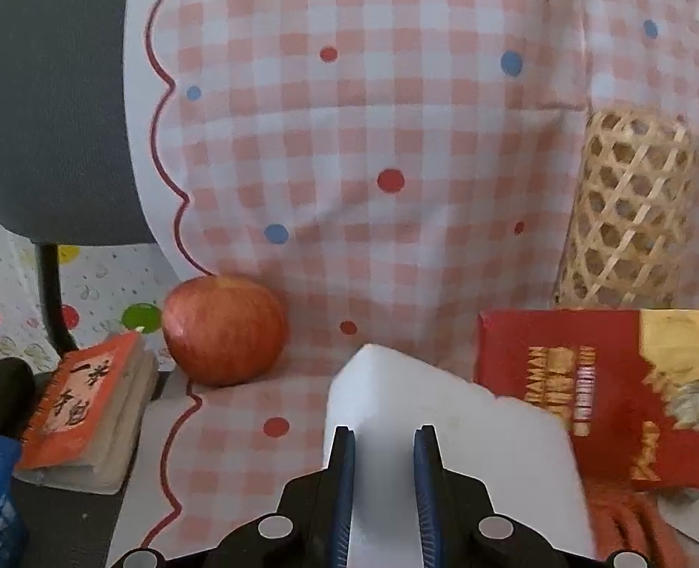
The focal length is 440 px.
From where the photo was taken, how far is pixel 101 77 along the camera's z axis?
0.721 ft

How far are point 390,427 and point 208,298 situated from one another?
173 mm

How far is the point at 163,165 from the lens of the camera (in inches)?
9.61

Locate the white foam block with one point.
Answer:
[451, 461]

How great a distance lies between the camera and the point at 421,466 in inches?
4.02

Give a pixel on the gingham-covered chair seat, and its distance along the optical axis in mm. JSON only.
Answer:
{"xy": [264, 411], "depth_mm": 248}

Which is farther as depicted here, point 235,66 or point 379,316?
point 379,316

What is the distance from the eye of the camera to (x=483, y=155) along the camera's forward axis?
23.8cm

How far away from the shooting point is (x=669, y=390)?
151 mm

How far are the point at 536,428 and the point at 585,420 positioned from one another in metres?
0.04

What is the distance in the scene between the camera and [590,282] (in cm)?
22.8

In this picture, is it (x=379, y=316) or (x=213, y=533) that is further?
(x=379, y=316)

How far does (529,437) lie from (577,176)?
0.623ft

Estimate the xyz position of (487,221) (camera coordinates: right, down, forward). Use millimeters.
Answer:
(84, -39, 263)

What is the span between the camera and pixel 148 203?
0.26 meters

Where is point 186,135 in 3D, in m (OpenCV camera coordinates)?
(-0.095, -0.088, 0.237)

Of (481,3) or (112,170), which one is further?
(112,170)

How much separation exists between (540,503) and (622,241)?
155 mm

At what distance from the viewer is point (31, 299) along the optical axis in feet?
1.37
